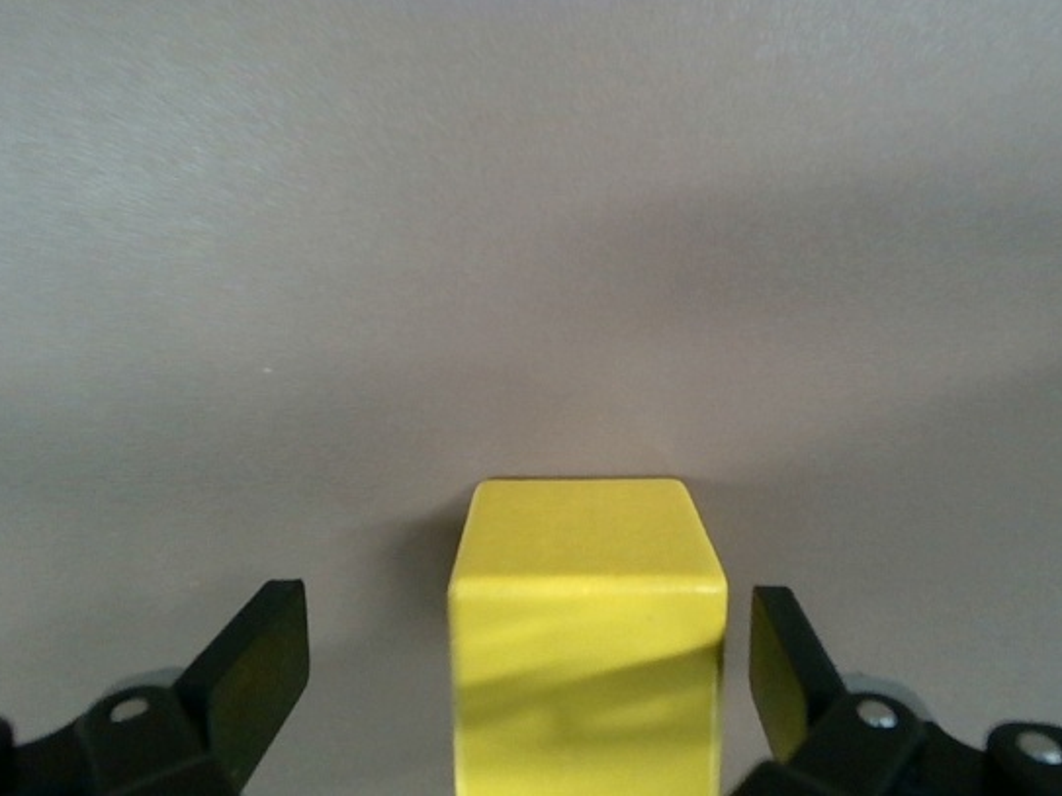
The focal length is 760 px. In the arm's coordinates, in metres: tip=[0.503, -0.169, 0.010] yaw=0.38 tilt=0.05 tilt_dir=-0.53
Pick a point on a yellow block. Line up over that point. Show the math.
Yellow block: at (587, 581)
Where the gripper would land: (536, 605)
Offset right in the picture ≈ 0.011 m
Offset up in the picture ≈ 0.018 m
Picture right, in the arm's axes = (cos(yaw), sin(yaw)) = (cos(0.38), sin(0.38)) = (0.929, 0.371)
Picture up, in the arm's axes = (-sin(yaw), cos(yaw)) = (-0.371, 0.929)
Move = offset right × picture right + offset up × picture up = 0.011 × (0.929, 0.371) + 0.018 × (-0.371, 0.929) = (0.004, 0.021) m
New position = tip + move = (0.503, -0.169) + (0.004, 0.021) = (0.507, -0.148) m
Length of the move = √(0.004² + 0.021²) = 0.021 m
Already lined up (within 0.02 m)? 0.021 ≥ 0.02, so no
